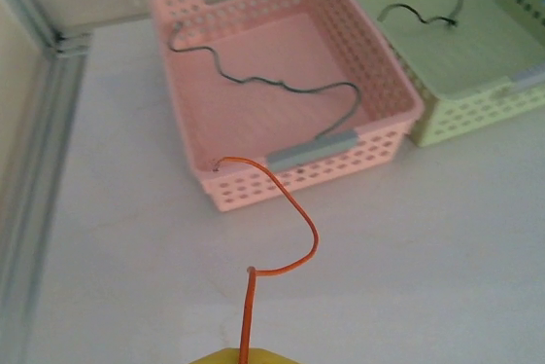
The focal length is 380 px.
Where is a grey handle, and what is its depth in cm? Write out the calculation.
Location: (328, 146)
Edge pixels: (267, 165), (358, 136)
Span in the image = sqrt((358 - 267)^2 + (165 - 136)^2) = 96 px
Real span ≈ 8.0 cm
Distance = focal length * real span / span in the image = 380 * 8.0 / 96 = 31.7 cm
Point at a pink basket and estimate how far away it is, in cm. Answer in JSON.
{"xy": [302, 39], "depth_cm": 49.6}
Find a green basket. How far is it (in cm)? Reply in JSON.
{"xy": [477, 71], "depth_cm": 42.9}
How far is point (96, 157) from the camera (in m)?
0.465
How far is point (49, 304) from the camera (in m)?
0.387
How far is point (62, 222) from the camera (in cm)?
42.9
